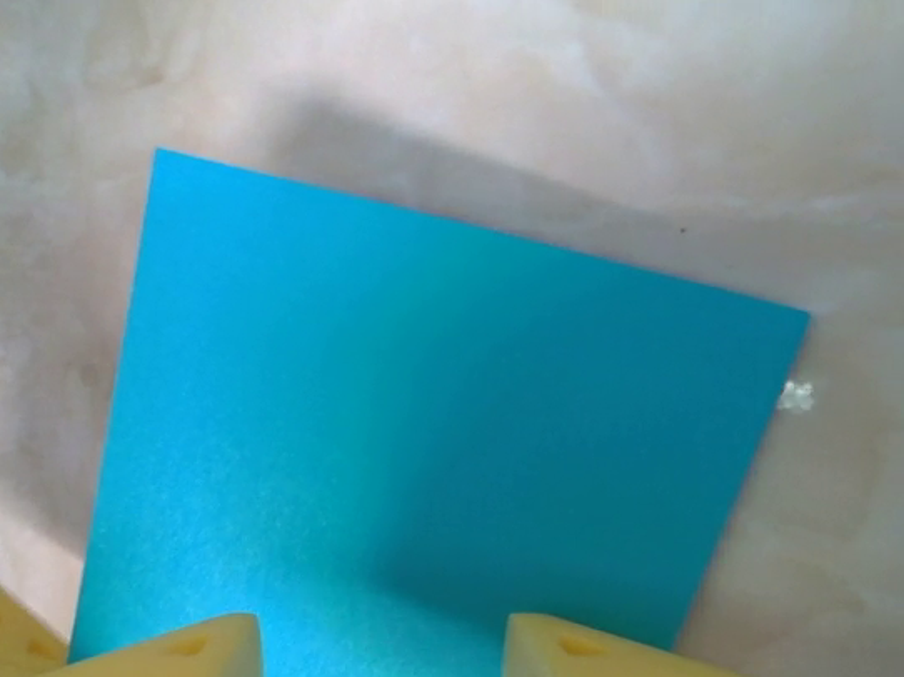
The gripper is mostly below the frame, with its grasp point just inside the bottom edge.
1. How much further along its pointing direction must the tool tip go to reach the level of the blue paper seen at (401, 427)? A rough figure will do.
I'd say 2 centimeters.
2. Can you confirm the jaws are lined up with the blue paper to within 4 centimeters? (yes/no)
yes
